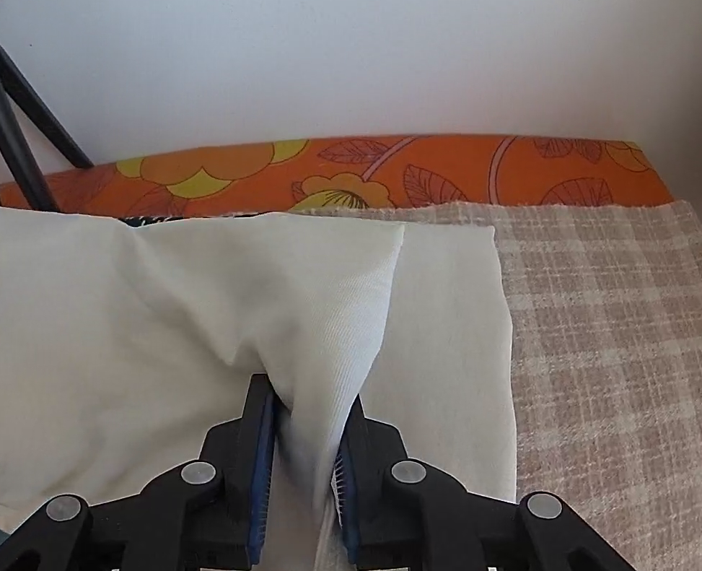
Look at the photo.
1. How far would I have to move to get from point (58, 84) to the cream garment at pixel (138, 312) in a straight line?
23.7 cm
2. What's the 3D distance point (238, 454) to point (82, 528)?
3.6 cm
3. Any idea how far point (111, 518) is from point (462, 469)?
10.9 cm
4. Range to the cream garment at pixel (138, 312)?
15.5 cm
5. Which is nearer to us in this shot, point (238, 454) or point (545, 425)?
Point (238, 454)
